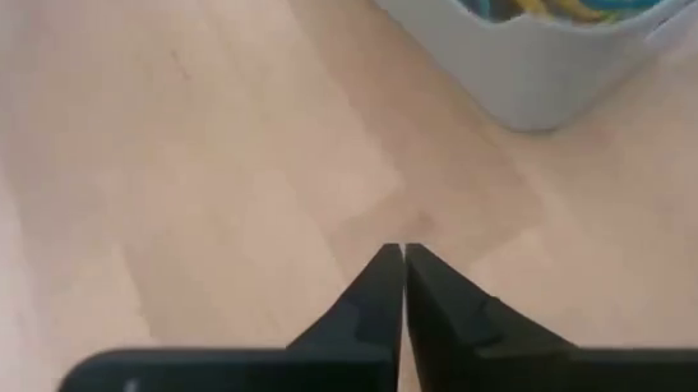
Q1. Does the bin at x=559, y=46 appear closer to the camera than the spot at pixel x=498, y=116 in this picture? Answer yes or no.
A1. Yes

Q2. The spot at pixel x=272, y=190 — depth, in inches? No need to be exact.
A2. Looks like 8 inches.

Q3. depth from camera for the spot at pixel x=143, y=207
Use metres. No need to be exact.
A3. Somewhere near 0.22 metres.

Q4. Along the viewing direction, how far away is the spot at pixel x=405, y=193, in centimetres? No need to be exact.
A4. I'd say 20 centimetres.

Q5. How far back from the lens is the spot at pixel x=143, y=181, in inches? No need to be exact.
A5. Approximately 9 inches.

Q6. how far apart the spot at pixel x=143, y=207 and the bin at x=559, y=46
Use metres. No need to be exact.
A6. 0.21 metres

